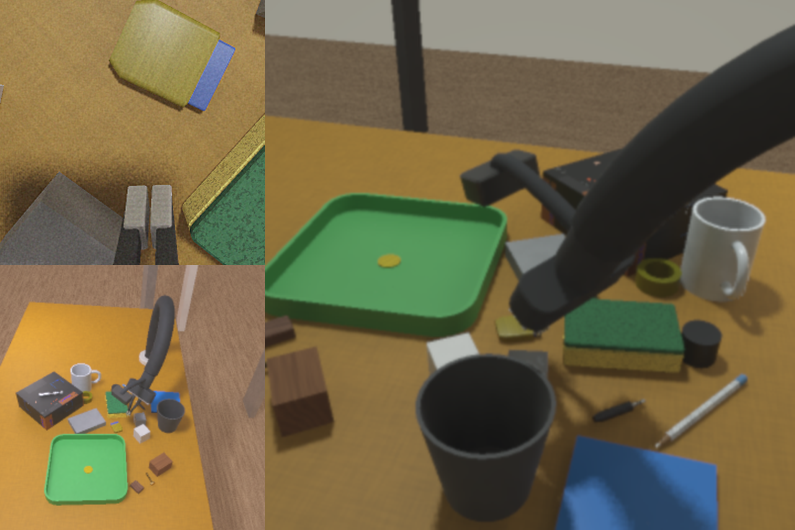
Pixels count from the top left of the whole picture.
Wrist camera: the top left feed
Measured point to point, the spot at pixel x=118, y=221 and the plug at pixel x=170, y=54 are 6.8 cm apart.
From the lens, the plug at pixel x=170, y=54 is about 14.0 cm away.
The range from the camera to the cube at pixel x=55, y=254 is 12.9 cm.
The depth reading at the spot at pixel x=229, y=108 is 15.3 cm.
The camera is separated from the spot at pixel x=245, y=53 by 14.9 cm.
